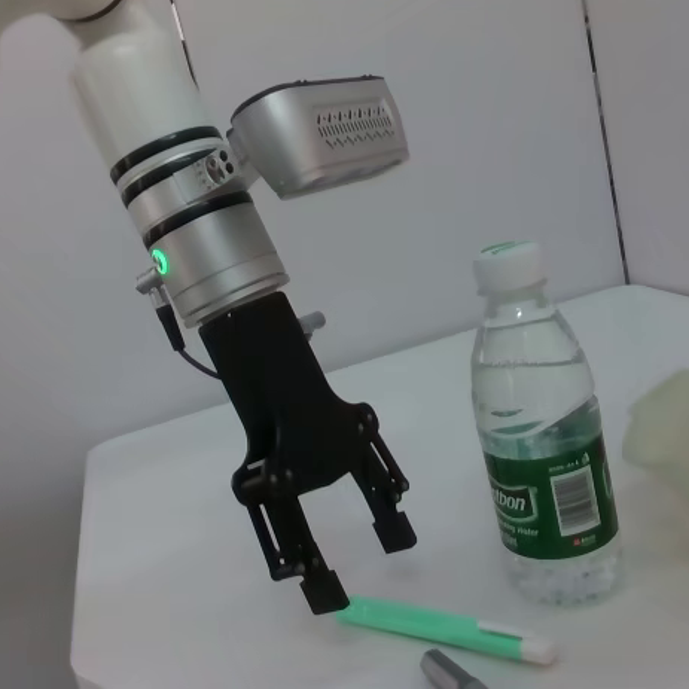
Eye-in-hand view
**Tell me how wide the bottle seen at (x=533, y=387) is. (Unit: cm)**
5.7

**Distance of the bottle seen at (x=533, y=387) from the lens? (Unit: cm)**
42.0

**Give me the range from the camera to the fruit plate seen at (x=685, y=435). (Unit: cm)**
50.7

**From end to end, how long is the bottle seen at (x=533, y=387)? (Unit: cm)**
17.9

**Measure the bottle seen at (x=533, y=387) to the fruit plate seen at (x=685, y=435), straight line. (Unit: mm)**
136

